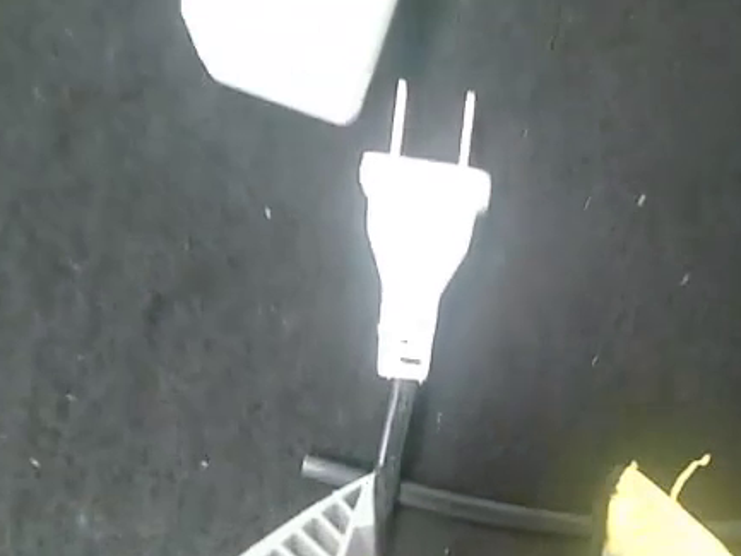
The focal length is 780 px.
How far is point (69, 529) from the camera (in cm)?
15.3
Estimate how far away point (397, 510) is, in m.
0.157
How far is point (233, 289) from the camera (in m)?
0.156
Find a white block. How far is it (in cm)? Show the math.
Location: (296, 43)
Endpoints: (201, 59), (377, 59)
Apparent span = 377 − 201 = 176 px
Real span ≈ 3.2 cm
Depth = focal length × real span / apparent span = 780 × 3.2 / 176 = 14.2 cm
